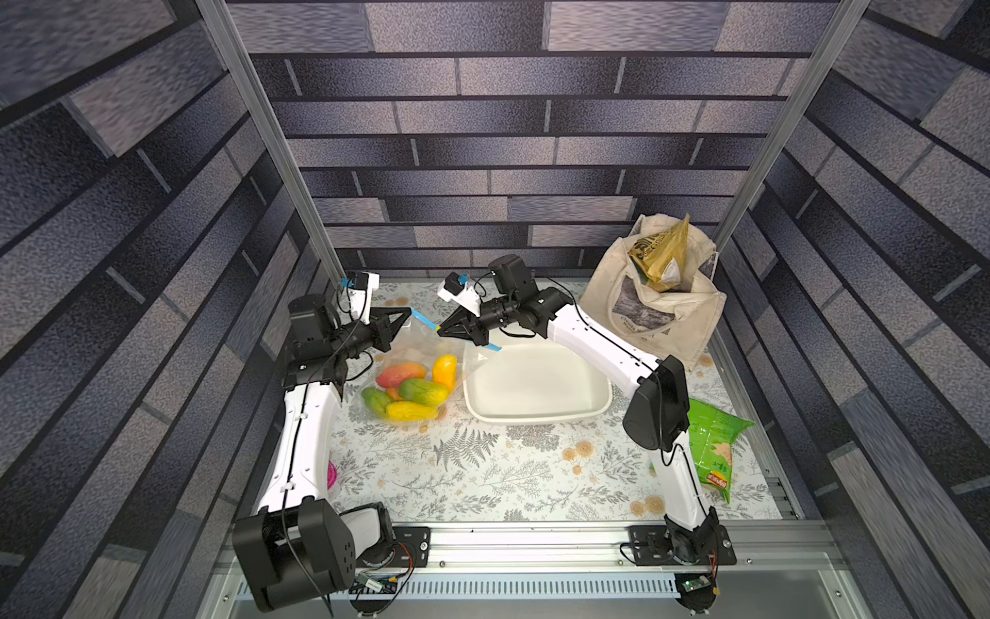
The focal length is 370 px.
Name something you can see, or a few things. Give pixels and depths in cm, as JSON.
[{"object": "aluminium front rail", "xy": [544, 549], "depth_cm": 77.4}, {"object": "gold foil snack packet", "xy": [657, 257], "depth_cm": 94.8}]
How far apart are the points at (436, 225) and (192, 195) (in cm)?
57.6
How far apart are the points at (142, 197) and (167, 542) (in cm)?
56.3
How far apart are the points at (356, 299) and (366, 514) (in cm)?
36.7
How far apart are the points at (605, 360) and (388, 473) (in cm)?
57.4
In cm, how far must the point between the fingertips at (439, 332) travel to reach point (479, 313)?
10.8
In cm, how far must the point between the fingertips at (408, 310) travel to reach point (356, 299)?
11.8
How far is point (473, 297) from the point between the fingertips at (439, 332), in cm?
12.1
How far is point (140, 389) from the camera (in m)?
0.573
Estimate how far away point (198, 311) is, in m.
0.683
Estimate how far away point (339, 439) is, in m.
0.900
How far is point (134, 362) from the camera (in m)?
0.564
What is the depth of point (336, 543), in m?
0.418
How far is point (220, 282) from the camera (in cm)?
73.8
